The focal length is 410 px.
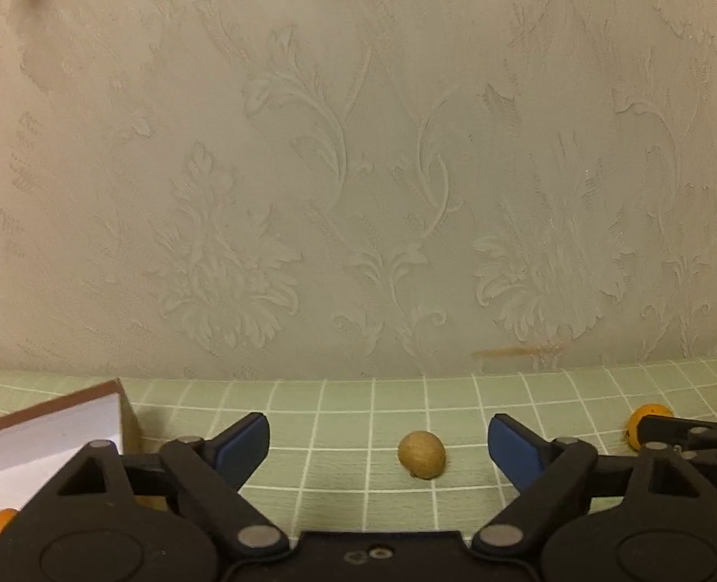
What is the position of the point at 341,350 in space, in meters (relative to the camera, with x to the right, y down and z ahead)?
(-0.014, 0.048, 0.330)

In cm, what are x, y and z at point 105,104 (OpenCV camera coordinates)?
(-20.8, -15.5, 26.5)

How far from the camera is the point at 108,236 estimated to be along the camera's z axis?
307 millimetres

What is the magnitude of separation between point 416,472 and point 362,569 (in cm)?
17.0

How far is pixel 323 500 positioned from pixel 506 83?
0.289 metres

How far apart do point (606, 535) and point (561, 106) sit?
0.926ft

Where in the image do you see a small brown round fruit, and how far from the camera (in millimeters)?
[422,455], 208 millimeters

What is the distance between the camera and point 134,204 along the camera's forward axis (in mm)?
297

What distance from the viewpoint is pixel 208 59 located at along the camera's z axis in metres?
0.253

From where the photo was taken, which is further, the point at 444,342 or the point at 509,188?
the point at 444,342

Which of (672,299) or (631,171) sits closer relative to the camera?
(631,171)

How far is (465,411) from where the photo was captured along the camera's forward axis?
26.1 cm

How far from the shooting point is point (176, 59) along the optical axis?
25.2 centimetres

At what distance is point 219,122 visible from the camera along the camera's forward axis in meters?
0.271

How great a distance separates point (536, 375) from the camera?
289 millimetres

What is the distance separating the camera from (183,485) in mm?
73

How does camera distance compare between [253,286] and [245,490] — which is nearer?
[245,490]

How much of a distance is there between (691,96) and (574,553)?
0.357 metres

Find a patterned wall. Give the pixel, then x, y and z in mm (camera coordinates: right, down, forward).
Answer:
(392, 168), at (23, -85, 277)
